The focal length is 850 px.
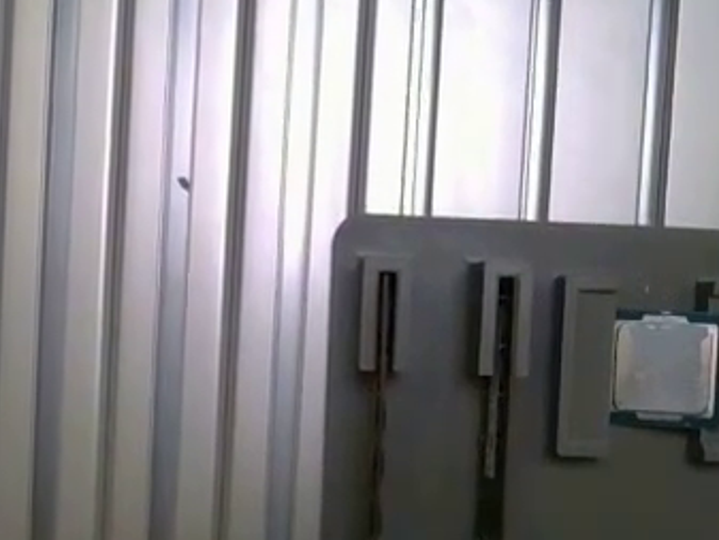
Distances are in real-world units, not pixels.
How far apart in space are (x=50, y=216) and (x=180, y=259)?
0.149ft

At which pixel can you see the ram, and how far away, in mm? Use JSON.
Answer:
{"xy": [378, 449], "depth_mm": 270}

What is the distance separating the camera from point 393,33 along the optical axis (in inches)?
11.28

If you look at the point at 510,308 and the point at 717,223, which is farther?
the point at 717,223

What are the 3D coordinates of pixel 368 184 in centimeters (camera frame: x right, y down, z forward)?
(0.3, -2.8, 28.3)

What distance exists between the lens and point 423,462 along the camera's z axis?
0.273 m

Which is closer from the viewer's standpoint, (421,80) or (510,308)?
(510,308)

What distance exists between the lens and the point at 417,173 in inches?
11.19

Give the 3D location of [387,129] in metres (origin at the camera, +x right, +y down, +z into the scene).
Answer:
(0.009, -0.046, 0.285)

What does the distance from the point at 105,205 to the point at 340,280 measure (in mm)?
82

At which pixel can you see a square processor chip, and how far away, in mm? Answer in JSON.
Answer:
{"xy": [666, 368], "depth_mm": 269}

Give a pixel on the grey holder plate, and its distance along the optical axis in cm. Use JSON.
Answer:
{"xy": [647, 534], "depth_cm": 27.5}

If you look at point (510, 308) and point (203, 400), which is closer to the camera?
point (510, 308)

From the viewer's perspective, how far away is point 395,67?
0.286 m

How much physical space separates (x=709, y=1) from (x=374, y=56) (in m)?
0.113

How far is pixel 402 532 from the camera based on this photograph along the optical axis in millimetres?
272

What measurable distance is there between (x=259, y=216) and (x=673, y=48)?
0.487ft

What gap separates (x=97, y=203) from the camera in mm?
279

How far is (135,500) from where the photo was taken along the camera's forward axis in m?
0.275

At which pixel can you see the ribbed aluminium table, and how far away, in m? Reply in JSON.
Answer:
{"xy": [26, 297], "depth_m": 0.276}

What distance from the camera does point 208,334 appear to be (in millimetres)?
279
